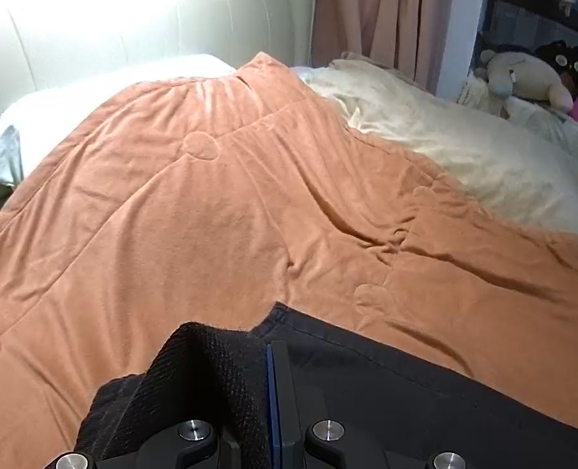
**Camera distance of point x=419, y=292 (centimetres)? Roughly is fine. Write numbers in words.**
Fifty-one centimetres

**For this image, determine the depth of the orange blanket at x=188, y=215. (Unit: centimetres) Roughly is fine. Write numbers in words. Don't guess: give "N/A" if it isn't shown.**
Forty-six centimetres

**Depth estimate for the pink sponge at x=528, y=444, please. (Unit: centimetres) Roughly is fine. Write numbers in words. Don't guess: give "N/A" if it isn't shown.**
N/A

**Between point x=36, y=451 and point x=126, y=71, which is nearer the lens?**
Point x=36, y=451

